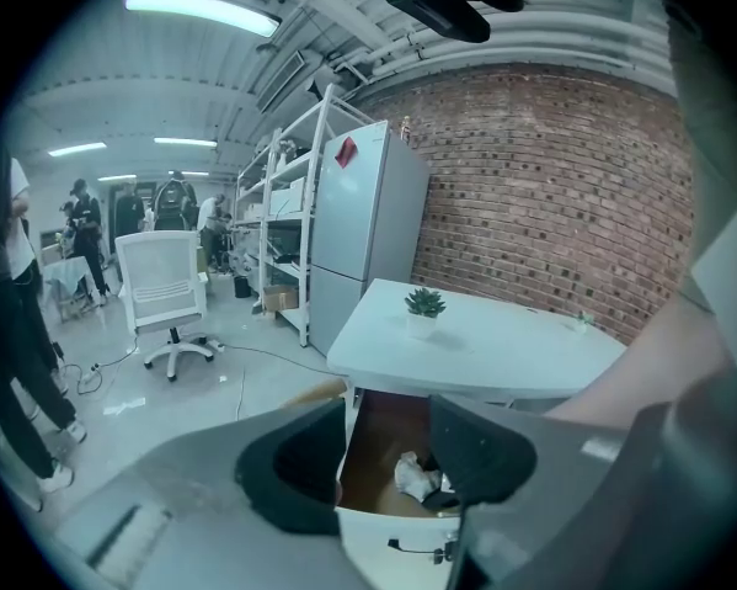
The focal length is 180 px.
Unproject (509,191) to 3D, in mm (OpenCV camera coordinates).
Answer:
(806, -609, 826)

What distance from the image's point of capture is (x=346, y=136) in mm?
849

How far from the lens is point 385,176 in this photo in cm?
81.3

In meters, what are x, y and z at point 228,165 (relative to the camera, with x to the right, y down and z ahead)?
(-3.663, -3.331, 3.663)

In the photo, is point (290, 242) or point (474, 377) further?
point (290, 242)

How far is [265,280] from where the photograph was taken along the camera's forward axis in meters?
1.730

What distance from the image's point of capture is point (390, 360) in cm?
24.5

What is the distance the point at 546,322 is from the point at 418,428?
1.972 feet

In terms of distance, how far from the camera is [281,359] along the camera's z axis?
1.198m

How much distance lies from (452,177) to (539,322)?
1026mm

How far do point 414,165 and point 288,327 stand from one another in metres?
1.586

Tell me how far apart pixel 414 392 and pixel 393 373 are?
3.8cm

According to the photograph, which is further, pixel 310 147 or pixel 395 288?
pixel 310 147

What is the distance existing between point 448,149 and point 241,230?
2.497 meters

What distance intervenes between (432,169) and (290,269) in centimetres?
124.5

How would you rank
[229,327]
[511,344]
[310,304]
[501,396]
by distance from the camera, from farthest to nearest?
[229,327] > [310,304] > [511,344] > [501,396]

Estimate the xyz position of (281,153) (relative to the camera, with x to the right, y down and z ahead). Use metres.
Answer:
(-0.825, -1.309, 1.417)

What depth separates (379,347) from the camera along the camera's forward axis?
0.272 meters

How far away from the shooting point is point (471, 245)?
1.041 meters

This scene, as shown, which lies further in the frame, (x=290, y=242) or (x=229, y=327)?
(x=290, y=242)

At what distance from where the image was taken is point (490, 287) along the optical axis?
100.0 cm

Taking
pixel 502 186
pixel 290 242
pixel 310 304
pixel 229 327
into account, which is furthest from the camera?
pixel 290 242

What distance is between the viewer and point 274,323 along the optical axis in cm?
164.4
